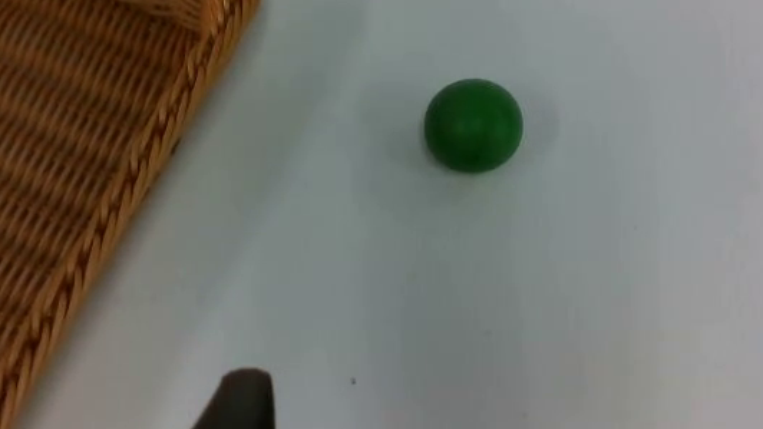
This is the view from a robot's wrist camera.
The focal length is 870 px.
Question: Please work out how wide the small green ball seen at (474, 125) is. Tell me briefly.
Answer: About 1.7 inches, judging by the image.

Question: how far away is the small green ball seen at (474, 125) from the camera in this shot
Tell me briefly.
Answer: 15.0 inches.

